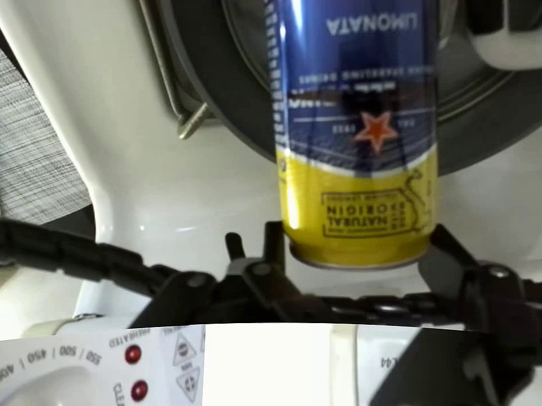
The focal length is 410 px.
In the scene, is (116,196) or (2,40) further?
(2,40)

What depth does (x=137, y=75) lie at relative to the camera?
256mm

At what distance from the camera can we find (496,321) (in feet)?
0.30

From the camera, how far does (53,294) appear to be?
1.843 ft

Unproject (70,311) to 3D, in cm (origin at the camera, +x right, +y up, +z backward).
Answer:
(-25.9, -14.1, -54.0)

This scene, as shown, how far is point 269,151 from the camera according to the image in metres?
0.20

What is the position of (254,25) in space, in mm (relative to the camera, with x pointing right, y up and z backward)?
(-8, 83, -193)

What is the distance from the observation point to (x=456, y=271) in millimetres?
132

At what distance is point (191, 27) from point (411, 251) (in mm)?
122

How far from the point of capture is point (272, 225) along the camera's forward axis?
0.16m

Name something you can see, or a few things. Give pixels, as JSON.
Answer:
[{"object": "yellow-and-blue Limonata can", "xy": [359, 133]}]

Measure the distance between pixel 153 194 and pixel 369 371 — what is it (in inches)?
10.26

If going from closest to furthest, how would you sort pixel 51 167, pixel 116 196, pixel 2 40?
pixel 116 196 → pixel 2 40 → pixel 51 167

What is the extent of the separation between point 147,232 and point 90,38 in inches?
5.44

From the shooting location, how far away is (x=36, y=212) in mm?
528

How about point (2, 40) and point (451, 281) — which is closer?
point (451, 281)

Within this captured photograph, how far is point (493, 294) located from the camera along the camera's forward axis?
4.16 inches

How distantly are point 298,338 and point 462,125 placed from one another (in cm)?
18.2
